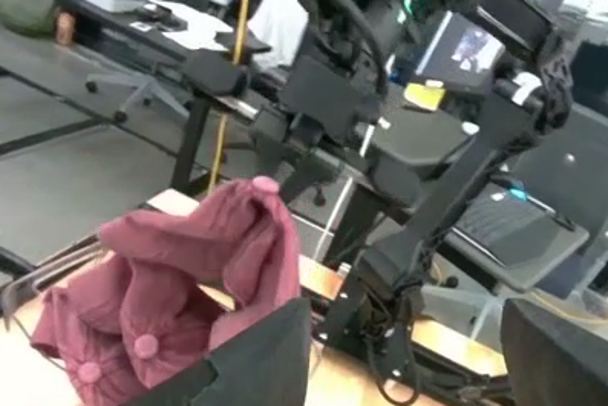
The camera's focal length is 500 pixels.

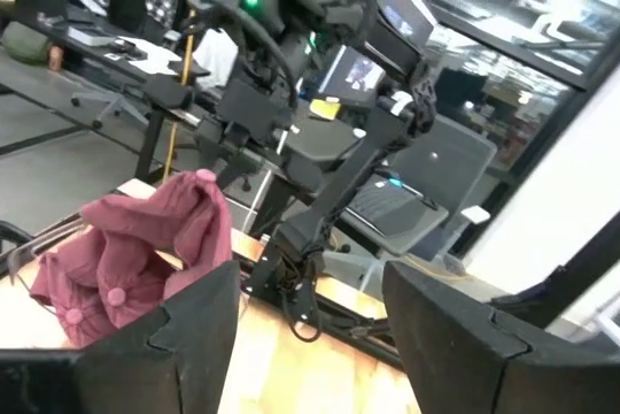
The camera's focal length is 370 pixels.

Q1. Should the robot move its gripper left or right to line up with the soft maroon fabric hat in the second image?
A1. left

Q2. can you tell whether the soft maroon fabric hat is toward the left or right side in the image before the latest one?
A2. left

